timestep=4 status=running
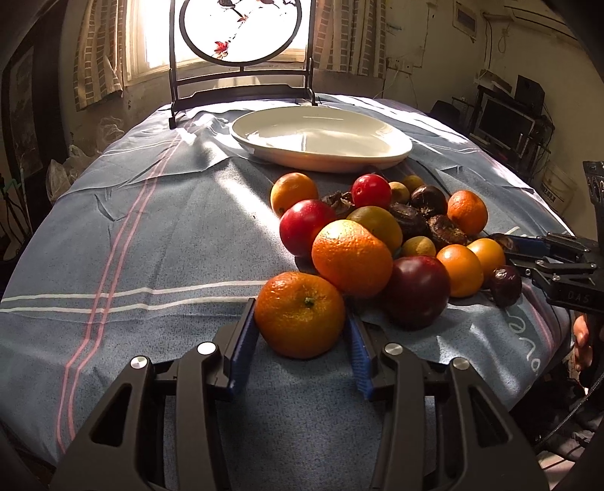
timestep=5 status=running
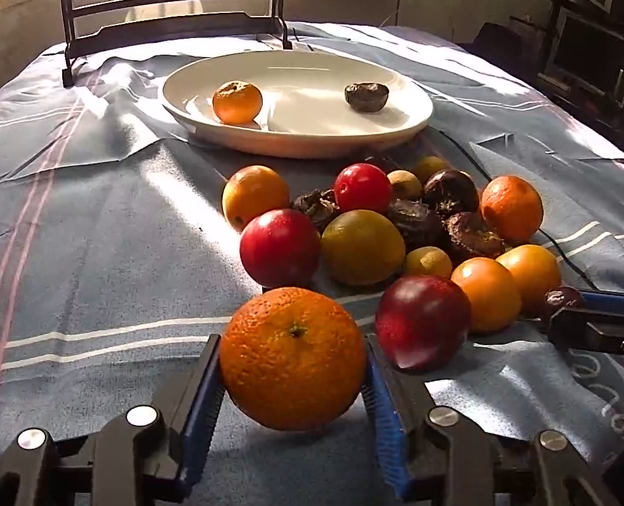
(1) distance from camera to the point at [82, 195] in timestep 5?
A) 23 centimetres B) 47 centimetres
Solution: A)
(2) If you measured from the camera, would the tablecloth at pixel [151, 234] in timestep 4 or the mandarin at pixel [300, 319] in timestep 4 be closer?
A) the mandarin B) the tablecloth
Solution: A)
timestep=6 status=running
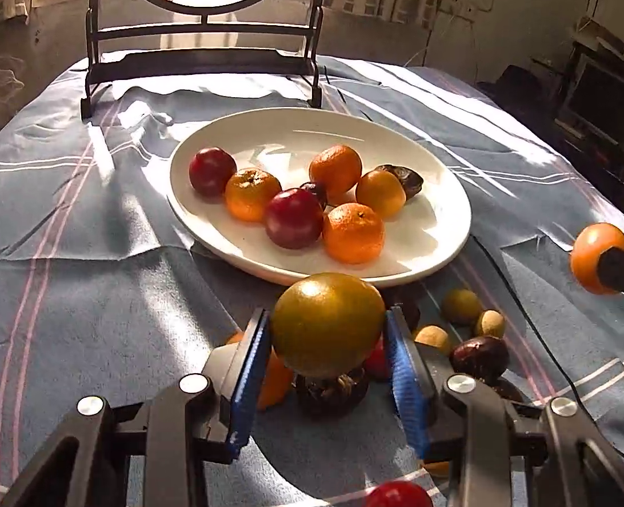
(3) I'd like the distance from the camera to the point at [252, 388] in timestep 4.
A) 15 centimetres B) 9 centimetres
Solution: B)
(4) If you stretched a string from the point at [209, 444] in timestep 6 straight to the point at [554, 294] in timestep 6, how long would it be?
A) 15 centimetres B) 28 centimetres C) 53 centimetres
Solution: B)
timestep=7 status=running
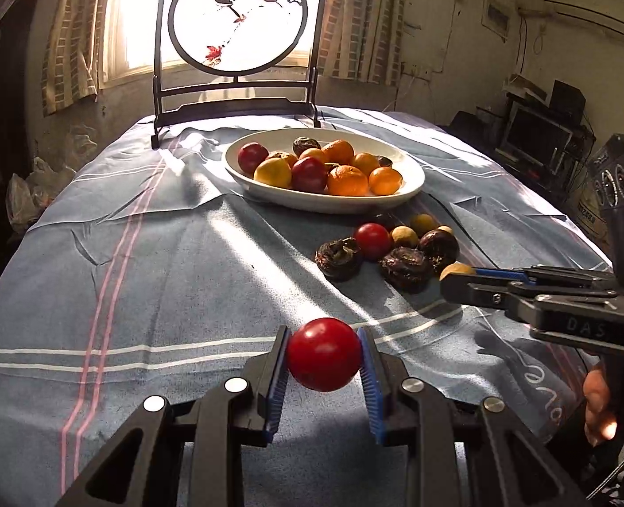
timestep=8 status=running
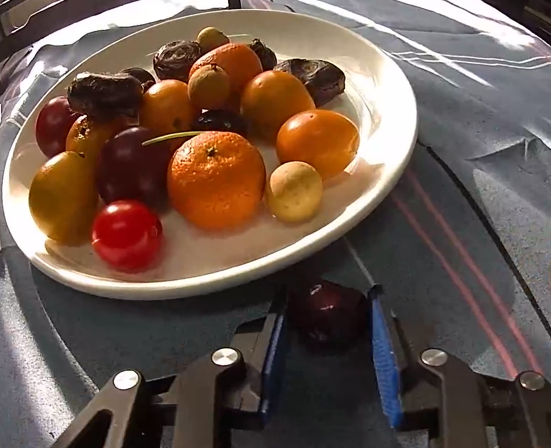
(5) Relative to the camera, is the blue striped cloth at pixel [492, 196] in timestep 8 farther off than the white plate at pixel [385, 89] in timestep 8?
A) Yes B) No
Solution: B)
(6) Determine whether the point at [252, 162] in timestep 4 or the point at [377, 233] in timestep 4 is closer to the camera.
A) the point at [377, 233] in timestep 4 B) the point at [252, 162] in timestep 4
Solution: A)
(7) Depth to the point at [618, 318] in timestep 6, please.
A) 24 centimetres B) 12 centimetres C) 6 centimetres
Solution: A)
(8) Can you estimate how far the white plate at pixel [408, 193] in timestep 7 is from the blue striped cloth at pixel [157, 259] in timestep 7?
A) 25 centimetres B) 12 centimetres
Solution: A)
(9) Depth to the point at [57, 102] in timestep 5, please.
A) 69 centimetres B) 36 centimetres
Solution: B)
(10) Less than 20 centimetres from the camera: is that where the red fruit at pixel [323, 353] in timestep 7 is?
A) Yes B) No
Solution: A)
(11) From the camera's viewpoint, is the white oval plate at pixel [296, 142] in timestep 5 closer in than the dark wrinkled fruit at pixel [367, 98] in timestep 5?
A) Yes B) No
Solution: A)
